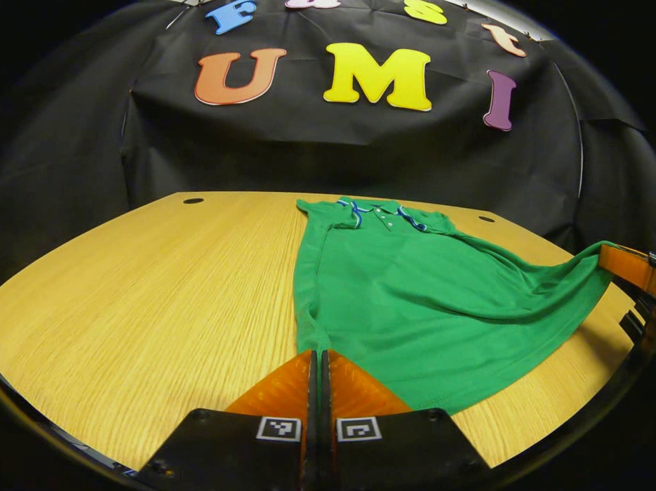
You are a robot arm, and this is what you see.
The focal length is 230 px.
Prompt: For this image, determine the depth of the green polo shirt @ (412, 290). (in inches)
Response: 8.8

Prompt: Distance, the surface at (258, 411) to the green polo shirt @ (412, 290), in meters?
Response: 0.198

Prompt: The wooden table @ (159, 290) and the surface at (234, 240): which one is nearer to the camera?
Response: wooden table @ (159, 290)

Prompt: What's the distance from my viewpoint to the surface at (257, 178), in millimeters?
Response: 651

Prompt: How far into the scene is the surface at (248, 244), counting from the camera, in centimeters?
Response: 31.0

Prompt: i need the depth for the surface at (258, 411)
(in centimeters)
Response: 6.8

